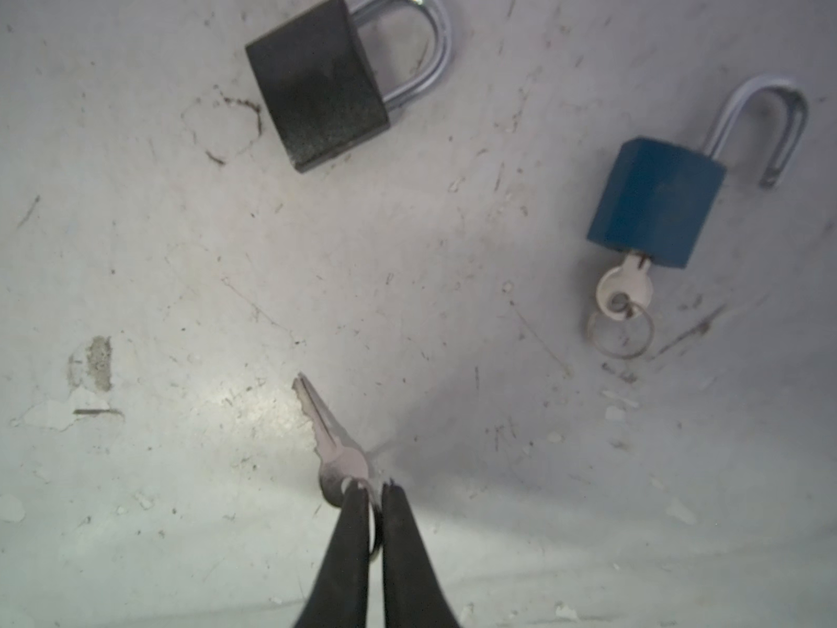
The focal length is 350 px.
Q: Getting the small blue padlock at (654, 200) to the small key at (329, 435) means moving it which way on screen, right or left?
A: Left
Q: Find the black padlock at (319, 87) in the image. Is the small blue padlock at (654, 200) to the right or left of it?
A: Right
Q: Going by the picture alone, is the small key at (329, 435) up or down from the black padlock at (319, 87)? One word.
A: Down
Q: The small blue padlock at (654, 200) is the goal: which vertical direction on screen gets the black padlock at (319, 87) there?
A: Down
Q: Along the gripper's pointing axis, does a displacement of 40 mm bring the fingertips beyond the plane level with the small blue padlock at (654, 200)?
A: Yes
